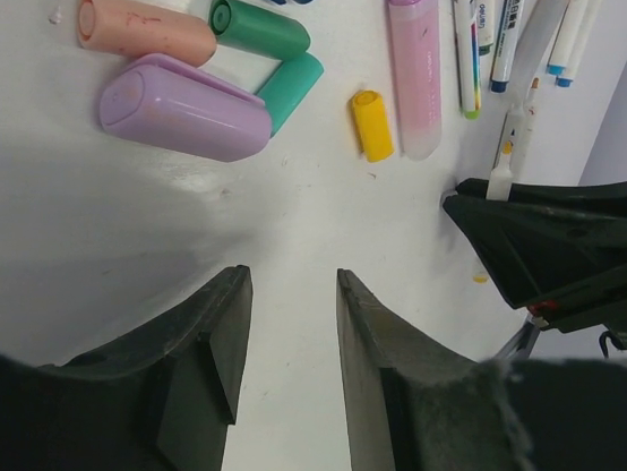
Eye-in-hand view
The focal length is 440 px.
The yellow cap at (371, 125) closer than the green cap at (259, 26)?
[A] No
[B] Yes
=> [A]
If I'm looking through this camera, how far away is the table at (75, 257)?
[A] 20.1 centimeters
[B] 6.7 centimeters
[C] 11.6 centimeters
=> [C]
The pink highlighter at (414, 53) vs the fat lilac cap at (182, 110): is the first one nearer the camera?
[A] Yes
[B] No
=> [B]
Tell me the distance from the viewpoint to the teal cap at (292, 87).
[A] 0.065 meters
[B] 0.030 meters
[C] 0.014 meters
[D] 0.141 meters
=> [D]
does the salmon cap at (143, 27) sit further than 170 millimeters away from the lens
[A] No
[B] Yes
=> [A]
